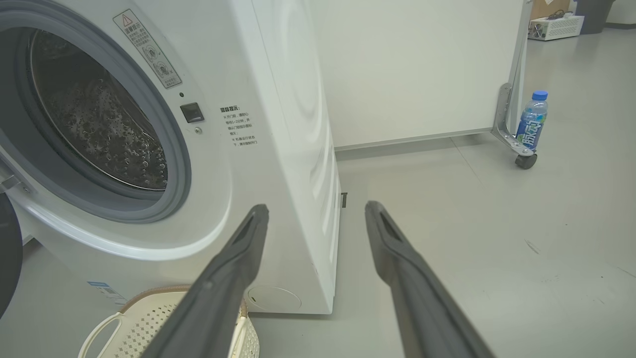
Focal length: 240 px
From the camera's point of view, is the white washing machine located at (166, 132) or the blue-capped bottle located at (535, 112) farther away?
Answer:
the blue-capped bottle
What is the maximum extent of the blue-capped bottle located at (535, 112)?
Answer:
16.8cm
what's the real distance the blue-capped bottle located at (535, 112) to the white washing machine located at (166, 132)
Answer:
93.4cm
